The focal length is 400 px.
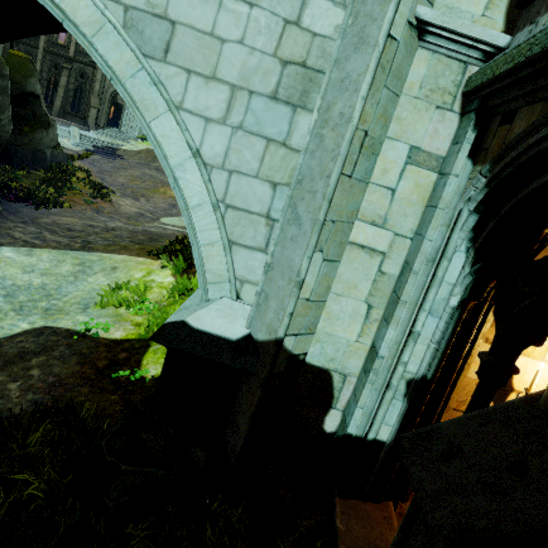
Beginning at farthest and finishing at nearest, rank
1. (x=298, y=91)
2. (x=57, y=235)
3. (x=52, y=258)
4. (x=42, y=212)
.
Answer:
(x=42, y=212) → (x=57, y=235) → (x=52, y=258) → (x=298, y=91)

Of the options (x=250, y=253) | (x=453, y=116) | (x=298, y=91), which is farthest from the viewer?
(x=250, y=253)

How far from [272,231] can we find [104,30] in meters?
2.86

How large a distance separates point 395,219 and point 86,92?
41.5 meters

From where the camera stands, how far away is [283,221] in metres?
4.41

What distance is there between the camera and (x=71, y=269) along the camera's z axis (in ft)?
31.3

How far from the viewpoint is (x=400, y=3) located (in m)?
3.61

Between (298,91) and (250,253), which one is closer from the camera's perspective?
(298,91)

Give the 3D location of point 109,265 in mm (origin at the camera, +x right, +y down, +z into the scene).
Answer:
(-3967, -212, 9979)

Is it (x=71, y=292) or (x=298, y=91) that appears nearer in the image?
(x=298, y=91)

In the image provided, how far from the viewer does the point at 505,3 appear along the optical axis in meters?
3.81

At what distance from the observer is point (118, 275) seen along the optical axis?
957cm

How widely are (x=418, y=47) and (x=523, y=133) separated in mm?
1635

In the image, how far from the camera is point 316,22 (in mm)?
4242

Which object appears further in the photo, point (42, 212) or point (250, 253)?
point (42, 212)

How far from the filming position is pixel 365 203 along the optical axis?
14.4 feet

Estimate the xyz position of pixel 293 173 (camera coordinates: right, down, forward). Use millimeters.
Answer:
(236, -1166, 4641)

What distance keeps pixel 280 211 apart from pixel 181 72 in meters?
1.89

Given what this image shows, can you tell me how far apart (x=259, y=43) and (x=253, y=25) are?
7.3 inches

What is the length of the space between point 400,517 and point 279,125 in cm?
457

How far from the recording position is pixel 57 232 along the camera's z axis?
11975 mm

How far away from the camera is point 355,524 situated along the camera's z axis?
4.09 meters

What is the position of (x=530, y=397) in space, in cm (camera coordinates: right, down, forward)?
(108, 52, 166)
